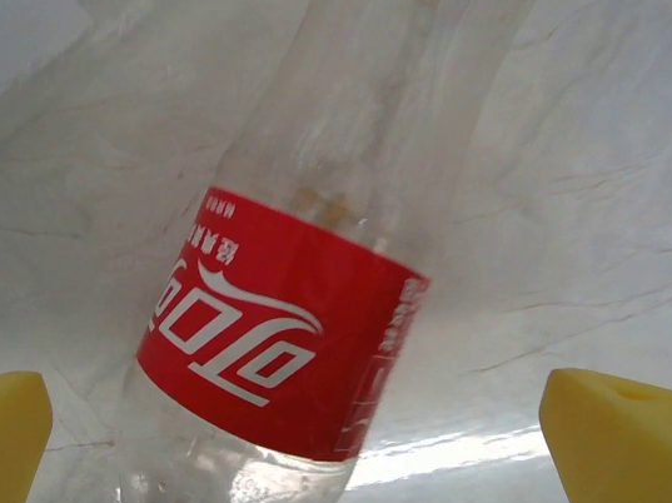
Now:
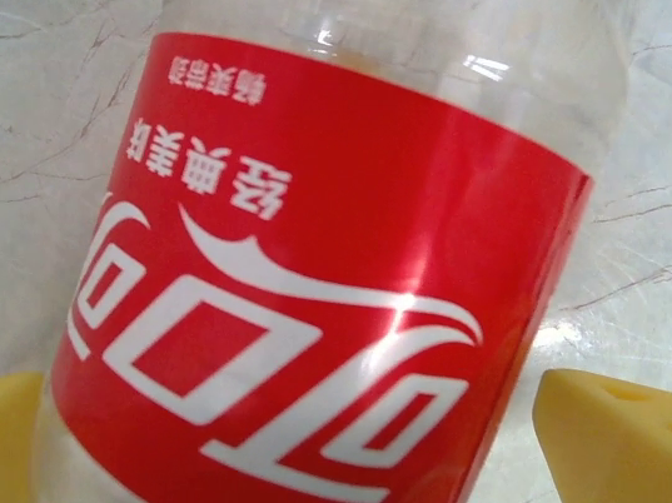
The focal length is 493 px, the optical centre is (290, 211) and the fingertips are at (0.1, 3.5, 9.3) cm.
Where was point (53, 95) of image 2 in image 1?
[148, 206]
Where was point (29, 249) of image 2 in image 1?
[119, 302]
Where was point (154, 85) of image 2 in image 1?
[201, 208]
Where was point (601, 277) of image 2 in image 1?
[500, 349]
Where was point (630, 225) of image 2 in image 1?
[519, 315]
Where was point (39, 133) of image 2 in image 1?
[136, 228]
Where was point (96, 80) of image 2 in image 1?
[176, 199]
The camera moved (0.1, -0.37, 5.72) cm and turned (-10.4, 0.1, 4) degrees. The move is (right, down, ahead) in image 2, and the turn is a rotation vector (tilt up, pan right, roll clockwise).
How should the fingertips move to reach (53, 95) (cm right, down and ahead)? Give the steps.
Same point in image 1: (148, 206)
Lens distortion: small
With the camera's turn undone = (148, 206) rotated by (10.4, -0.1, -4) degrees = (142, 126)
Disparity in x = 142 - 53 = 89 px
Pixels from centre = 142 - 290 = -148 px
Depth = (focal length * move right - pixels from centre * move ahead) / disparity = (493 * 0.1 - (-148) * 5.72) / 89 = (49.3 - (-846.56)) / 89 = 895.86 / 89 = 10.1 cm
Right of the camera = (x - centre x) * depth / focal length = (53 - 290) * 10.1 / 493 = -4.9 cm
Down from the camera = (y - centre y) * depth / focal length = (95 - 211) * 10.1 / 493 = -2.4 cm
Offset = (right, down, depth) - fingertips = (-4.9, -2.4, 10.1) - (0.1, 3.5, 9.3) = (-5.0, -5.9, 0.8) cm
If I closed now, would that point be between the fingertips? no
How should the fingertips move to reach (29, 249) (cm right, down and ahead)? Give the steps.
Same point in image 1: (119, 302)
Lens distortion: small
With the camera's turn undone = (119, 302) rotated by (10.4, -0.1, -4) degrees = (125, 223)
Disparity in x = 125 - 29 = 96 px
Pixels from centre = 125 - 290 = -165 px
Depth = (focal length * move right - pixels from centre * move ahead) / disparity = (493 * 0.1 - (-165) * 5.72) / 96 = (49.3 - (-943.8)) / 96 = 993.1 / 96 = 10.3 cm
Right of the camera = (x - centre x) * depth / focal length = (29 - 290) * 10.3 / 493 = -5.5 cm
Down from the camera = (y - centre y) * depth / focal length = (249 - 211) * 10.3 / 493 = 0.8 cm
Offset = (right, down, depth) - fingertips = (-5.5, 0.8, 10.3) - (0.1, 3.5, 9.3) = (-5.6, -2.7, 1.0) cm
If I closed now, would that point be between the fingertips? no
